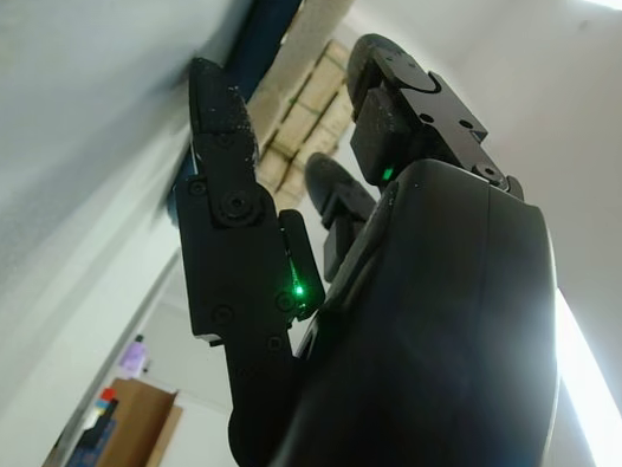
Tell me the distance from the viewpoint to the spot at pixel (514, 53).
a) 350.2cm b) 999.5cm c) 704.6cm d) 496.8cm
a)

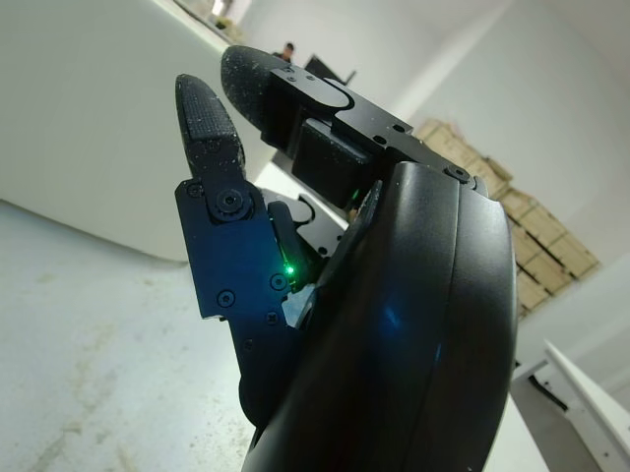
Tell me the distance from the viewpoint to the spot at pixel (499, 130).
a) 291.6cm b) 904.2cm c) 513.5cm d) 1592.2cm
a)

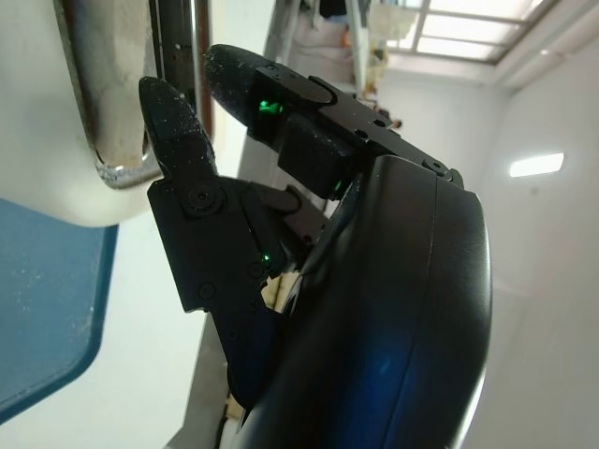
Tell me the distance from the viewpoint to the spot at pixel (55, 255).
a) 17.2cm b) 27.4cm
b)

